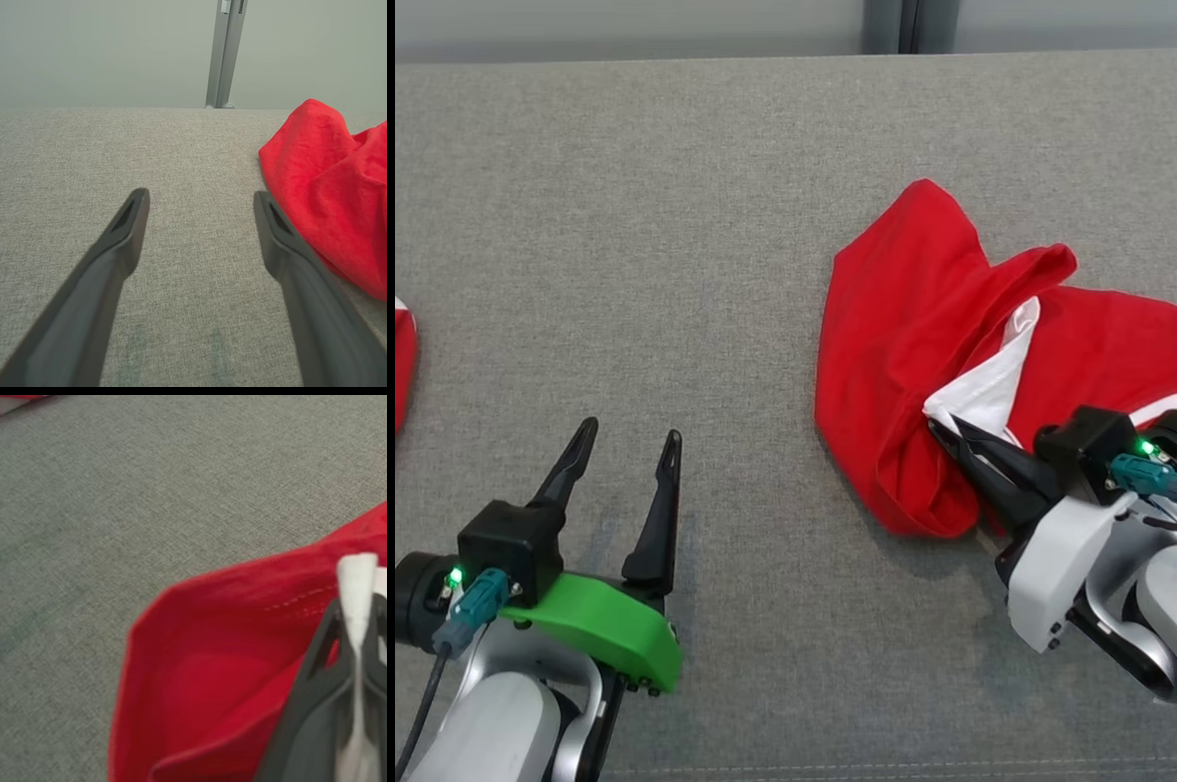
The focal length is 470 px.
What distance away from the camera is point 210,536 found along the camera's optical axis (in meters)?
0.223

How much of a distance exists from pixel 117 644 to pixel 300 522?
9.4 centimetres

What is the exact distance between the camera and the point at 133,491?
0.259 meters

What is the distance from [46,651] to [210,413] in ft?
0.561

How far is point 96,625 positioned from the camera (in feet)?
0.682

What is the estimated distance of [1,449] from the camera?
314mm

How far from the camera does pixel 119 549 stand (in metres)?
0.233

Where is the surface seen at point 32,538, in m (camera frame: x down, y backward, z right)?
(-0.024, -0.255, -0.073)

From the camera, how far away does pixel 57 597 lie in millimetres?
225

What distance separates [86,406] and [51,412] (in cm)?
2.2

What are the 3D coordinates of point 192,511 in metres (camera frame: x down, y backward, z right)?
(-0.038, -0.236, 0.000)

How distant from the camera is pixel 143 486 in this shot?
259 mm

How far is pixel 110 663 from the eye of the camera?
194mm

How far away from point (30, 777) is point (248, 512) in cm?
13.5

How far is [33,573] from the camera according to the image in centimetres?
23.8

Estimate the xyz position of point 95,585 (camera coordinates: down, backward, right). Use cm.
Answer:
(-0.2, -22.2, -4.0)
